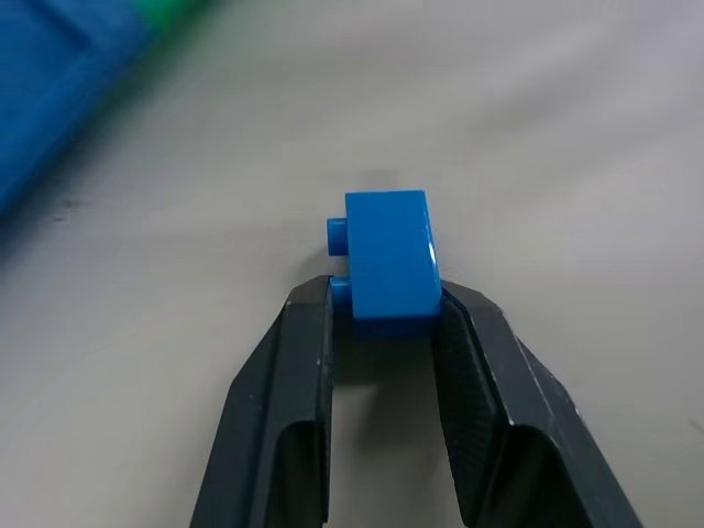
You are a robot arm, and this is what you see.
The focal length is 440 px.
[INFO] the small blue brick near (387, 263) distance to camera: 8.7 cm
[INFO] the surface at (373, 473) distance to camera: 9.1 cm
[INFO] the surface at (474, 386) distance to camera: 6.5 cm
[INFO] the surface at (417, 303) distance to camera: 8.3 cm
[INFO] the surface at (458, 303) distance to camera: 7.8 cm
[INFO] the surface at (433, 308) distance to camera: 8.3 cm
